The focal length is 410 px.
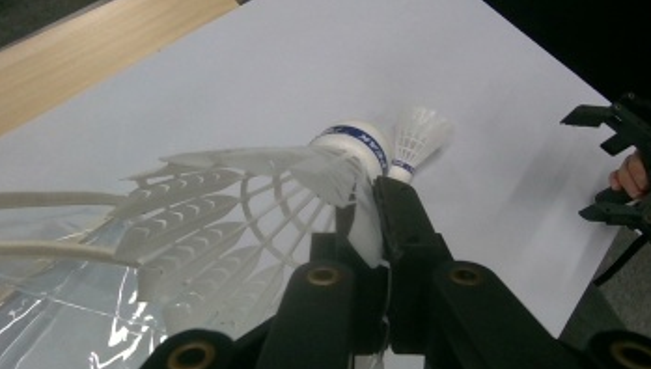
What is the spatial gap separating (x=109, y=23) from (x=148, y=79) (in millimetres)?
106

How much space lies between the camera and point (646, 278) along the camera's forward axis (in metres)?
1.266

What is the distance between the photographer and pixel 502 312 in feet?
0.203

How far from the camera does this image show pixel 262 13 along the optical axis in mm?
479

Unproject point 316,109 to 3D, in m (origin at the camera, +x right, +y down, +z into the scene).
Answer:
(-0.010, -0.082, 0.443)

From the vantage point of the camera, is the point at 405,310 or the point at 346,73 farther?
the point at 346,73

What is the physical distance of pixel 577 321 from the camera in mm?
504

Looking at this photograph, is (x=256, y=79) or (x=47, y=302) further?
(x=256, y=79)

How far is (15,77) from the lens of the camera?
410mm

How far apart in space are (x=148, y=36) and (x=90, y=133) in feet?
0.477

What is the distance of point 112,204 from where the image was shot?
0.353 meters

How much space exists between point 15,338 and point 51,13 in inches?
47.87

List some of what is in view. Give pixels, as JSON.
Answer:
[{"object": "white shuttlecock", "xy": [243, 194]}]

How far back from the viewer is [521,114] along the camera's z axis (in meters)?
0.495

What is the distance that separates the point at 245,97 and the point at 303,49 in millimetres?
97

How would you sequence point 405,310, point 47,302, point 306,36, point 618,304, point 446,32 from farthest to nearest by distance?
1. point 618,304
2. point 446,32
3. point 306,36
4. point 47,302
5. point 405,310

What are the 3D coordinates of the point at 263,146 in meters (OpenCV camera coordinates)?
(-0.062, -0.039, 0.412)

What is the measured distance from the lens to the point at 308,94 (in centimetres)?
44.8
